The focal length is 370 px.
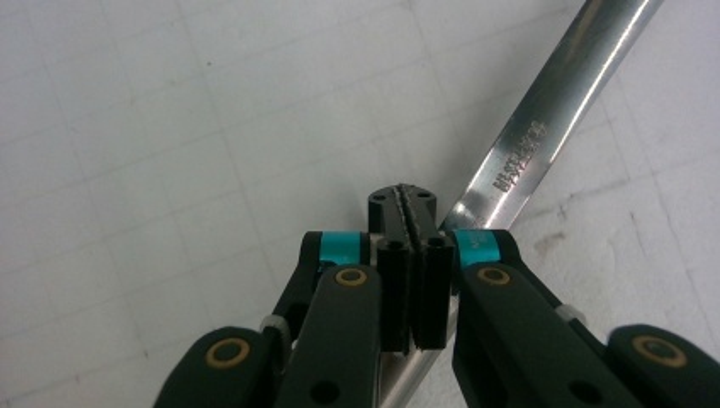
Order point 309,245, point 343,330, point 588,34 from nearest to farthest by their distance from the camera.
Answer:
point 343,330
point 309,245
point 588,34

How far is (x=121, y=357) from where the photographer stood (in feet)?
0.393

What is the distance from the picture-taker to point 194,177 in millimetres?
119

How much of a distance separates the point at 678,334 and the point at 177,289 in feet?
0.535

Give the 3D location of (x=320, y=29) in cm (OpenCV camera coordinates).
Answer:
(-1.3, -5.6, 11.8)

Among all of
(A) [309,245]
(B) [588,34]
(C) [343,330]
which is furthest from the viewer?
(B) [588,34]

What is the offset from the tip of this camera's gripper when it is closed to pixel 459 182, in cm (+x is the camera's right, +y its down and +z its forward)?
(2.3, -1.3, 0.6)

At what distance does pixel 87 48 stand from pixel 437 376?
0.154m

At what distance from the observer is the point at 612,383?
4.5 cm

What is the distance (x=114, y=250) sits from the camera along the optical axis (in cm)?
11.9

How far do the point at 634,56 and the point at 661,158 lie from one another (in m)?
0.034

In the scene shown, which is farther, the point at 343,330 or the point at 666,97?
the point at 666,97

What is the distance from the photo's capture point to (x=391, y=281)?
74 millimetres

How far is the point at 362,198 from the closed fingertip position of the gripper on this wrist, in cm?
1.3

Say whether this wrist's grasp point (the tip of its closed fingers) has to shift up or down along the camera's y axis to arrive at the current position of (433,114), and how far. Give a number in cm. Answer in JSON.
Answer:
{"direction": "up", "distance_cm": 3.5}

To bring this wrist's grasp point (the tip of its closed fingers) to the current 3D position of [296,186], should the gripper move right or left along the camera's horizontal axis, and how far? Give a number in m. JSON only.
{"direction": "left", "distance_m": 0.029}

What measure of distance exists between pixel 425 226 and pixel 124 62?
0.363 ft

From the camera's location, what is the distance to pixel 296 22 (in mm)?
118

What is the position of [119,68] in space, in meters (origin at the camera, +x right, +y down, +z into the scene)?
(-0.078, -0.044, 0.119)

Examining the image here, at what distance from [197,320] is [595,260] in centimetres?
13.0

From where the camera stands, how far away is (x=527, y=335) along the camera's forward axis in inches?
2.11

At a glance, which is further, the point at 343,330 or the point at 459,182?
the point at 459,182

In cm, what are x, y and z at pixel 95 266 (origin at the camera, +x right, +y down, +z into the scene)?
(-8.6, 2.0, 12.0)

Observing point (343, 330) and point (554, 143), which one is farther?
point (554, 143)

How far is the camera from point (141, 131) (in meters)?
0.119

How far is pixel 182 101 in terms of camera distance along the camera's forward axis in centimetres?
11.9

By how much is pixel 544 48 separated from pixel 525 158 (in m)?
0.040
